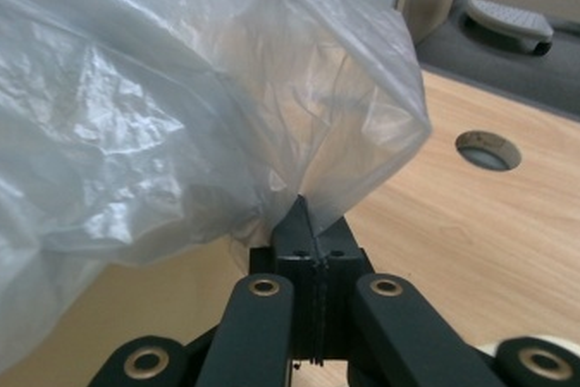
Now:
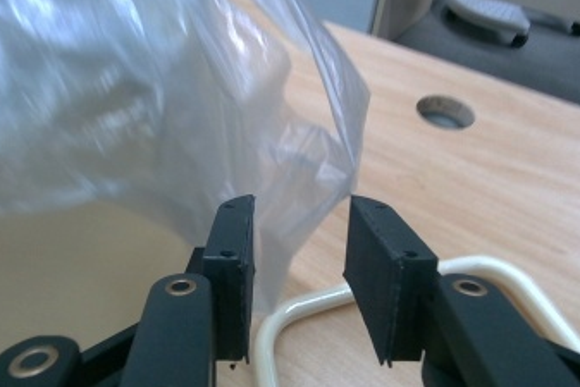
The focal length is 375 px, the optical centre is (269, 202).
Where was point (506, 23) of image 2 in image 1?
[528, 30]
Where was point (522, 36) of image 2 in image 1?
[545, 44]
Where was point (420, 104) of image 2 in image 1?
[459, 140]
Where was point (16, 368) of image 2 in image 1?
on the gripper
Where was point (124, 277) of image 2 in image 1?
hidden
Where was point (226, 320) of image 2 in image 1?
on the gripper
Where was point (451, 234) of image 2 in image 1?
[506, 301]
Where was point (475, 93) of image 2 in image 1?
[519, 128]
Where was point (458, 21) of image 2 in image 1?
[477, 28]
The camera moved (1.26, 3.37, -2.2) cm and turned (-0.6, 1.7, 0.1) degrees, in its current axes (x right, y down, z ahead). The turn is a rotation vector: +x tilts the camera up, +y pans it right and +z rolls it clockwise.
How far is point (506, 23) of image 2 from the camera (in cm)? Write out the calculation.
In image 1: (528, 30)
Lens distortion: small
Corrected for the turn = (528, 30) rotated by (0.6, -1.7, -0.1) degrees = (513, 28)
Disparity in x = 513 - 506 = 7 px, too small to triangulate
Depth by eye ≈ 155.6 cm
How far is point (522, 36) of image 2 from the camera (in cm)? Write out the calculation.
In image 1: (545, 44)
Lens distortion: small
Corrected for the turn = (545, 44) rotated by (0.6, -1.7, -0.1) degrees = (529, 42)
Disparity in x = 529 - 522 = 7 px, too small to triangulate
Depth by eye ≈ 158.0 cm
